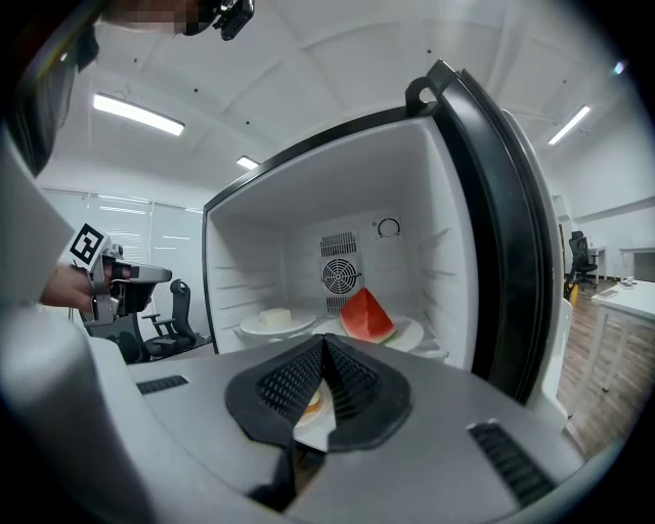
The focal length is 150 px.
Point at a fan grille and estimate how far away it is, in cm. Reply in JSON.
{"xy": [340, 275], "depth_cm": 36.9}
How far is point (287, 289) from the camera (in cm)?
43.7
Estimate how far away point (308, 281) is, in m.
0.406
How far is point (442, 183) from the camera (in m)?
0.124
